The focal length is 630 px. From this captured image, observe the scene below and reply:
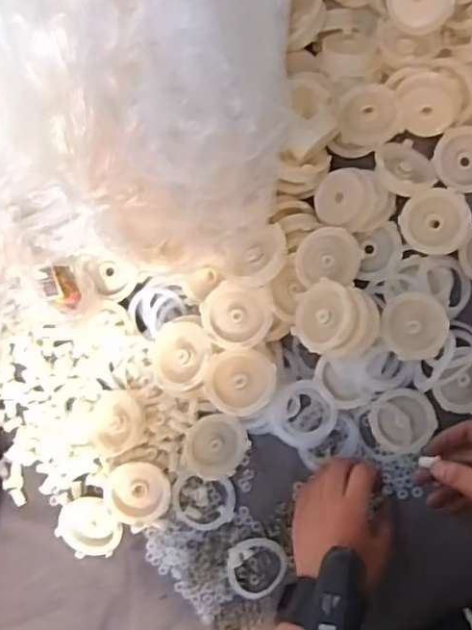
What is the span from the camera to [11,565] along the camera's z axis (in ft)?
1.983

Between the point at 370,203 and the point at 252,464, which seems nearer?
the point at 370,203

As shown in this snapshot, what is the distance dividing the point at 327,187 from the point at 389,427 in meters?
0.208

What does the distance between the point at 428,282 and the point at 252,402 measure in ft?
0.578

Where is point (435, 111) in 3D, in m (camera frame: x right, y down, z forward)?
(0.163, -0.164, 0.493)

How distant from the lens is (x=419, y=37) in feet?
1.660

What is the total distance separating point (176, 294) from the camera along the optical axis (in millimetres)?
558

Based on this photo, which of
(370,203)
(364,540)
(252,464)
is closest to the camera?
(364,540)

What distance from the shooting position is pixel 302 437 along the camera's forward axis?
1.744ft

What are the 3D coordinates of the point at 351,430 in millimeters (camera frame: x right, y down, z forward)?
(102, 102, 534)

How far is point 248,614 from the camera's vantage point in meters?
0.547

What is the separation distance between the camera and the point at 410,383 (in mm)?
509

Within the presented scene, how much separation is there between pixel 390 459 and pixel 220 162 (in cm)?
28.0

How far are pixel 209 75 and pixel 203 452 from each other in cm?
29.9

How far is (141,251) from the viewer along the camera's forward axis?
0.508m

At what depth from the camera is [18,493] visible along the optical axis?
1.958 feet

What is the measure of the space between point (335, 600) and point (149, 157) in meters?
0.331

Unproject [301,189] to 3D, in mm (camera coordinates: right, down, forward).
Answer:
(57, -104, 529)

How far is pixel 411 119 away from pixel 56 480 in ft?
1.432

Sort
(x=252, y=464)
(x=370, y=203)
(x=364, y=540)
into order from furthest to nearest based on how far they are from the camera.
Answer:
(x=252, y=464), (x=370, y=203), (x=364, y=540)

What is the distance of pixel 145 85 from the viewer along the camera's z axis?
1.451 ft

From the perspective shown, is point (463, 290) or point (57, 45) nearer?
point (57, 45)
